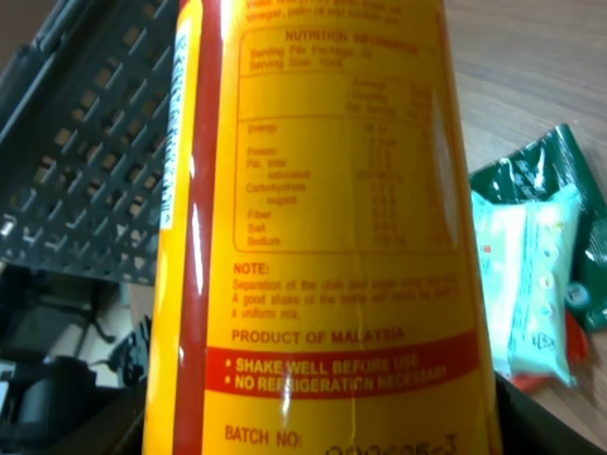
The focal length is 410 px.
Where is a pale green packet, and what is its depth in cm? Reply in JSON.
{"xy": [525, 231], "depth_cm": 27.0}
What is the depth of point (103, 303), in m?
2.520
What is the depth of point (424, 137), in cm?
7.3
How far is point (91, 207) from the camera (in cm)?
40.5
